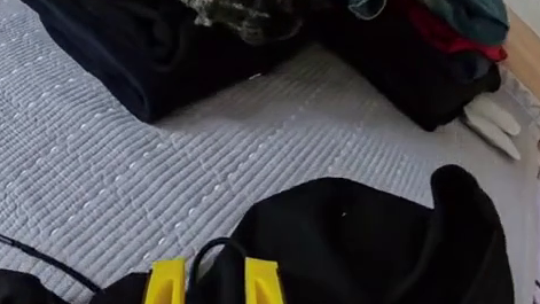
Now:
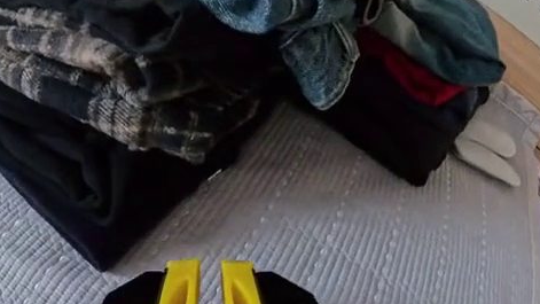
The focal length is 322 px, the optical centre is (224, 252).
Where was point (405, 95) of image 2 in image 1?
[424, 43]
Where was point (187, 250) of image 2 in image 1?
[224, 124]
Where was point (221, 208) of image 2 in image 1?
[258, 100]
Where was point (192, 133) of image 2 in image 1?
[254, 12]
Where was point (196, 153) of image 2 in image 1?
[254, 29]
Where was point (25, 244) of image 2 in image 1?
[77, 95]
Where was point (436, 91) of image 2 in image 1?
[450, 40]
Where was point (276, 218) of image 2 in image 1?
[304, 118]
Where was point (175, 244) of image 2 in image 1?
[216, 117]
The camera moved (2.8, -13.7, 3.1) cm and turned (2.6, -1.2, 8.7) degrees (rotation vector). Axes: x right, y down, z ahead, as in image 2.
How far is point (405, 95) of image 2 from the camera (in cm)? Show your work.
Same point in image 1: (424, 43)
Lens distortion: too large to triangulate
Estimated depth ≈ 34.6 cm
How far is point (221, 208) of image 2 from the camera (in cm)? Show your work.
Same point in image 1: (258, 100)
Lens distortion: too large to triangulate
Estimated depth ≈ 38.0 cm
